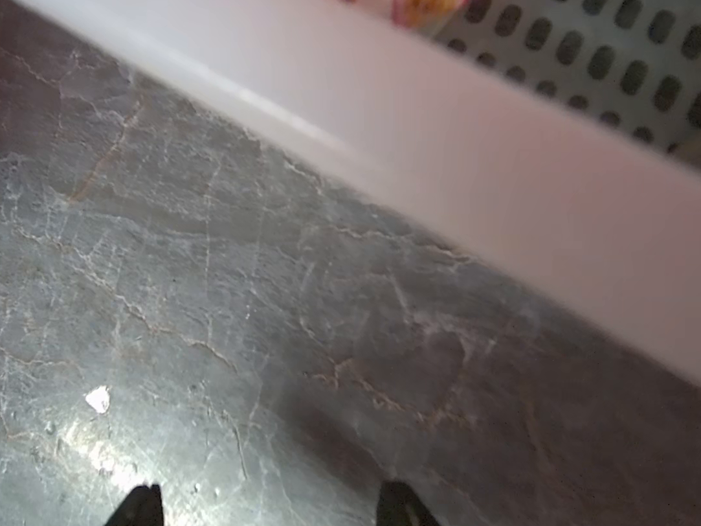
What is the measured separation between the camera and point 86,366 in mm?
137

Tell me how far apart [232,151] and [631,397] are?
0.14 meters

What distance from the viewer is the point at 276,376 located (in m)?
0.14

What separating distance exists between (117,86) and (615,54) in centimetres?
16.1

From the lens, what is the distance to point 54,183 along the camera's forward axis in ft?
0.47

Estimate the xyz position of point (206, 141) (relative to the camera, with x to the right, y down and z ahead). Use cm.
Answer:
(-5.1, -4.0, 14.6)

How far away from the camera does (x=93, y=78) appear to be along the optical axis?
146 millimetres

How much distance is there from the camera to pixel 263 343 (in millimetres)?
140

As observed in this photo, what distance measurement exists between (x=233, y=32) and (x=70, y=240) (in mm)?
136

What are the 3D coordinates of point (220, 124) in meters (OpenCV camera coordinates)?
(-0.046, -0.045, 0.146)

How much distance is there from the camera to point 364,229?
5.71 inches

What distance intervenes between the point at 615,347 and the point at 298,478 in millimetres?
100

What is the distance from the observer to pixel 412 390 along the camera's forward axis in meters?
0.14

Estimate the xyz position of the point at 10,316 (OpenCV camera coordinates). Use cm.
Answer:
(-12.4, 1.8, 13.7)

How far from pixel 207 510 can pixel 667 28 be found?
0.19m

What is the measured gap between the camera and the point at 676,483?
142 millimetres

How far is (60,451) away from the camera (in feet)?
0.44

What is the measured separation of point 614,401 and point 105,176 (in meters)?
0.17
